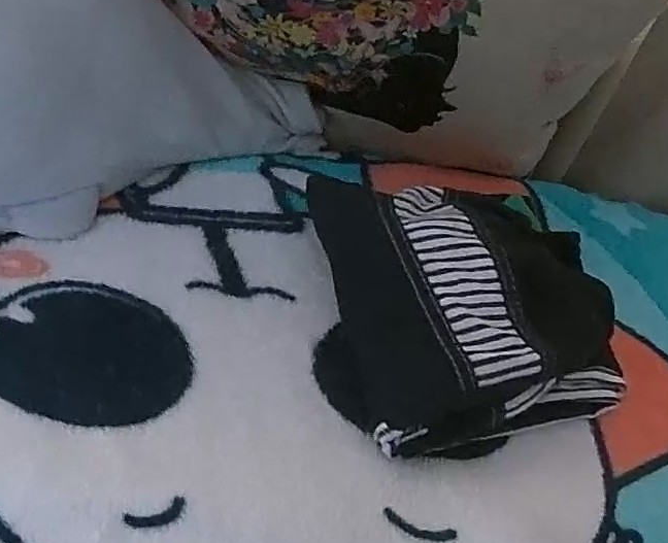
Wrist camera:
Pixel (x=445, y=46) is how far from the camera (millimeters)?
337 mm

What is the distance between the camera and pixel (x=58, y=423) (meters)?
0.246 m

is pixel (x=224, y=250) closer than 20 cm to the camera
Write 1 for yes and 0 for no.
0

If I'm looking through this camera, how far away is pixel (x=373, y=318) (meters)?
0.287 m

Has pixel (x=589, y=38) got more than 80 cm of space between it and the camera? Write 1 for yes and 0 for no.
0

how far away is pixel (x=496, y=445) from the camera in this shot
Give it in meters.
0.293 m

